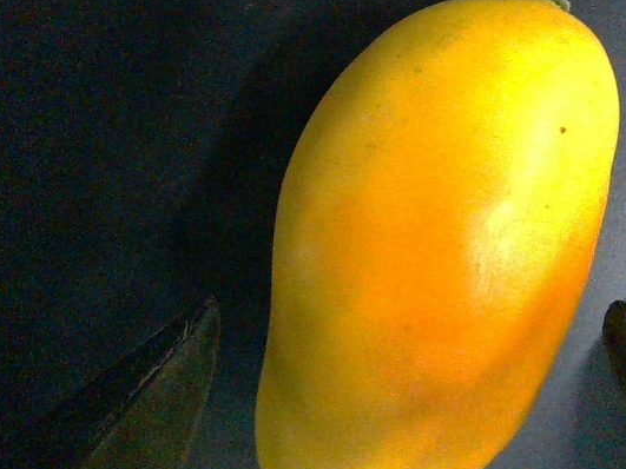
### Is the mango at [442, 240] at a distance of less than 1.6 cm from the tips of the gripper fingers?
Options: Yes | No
No

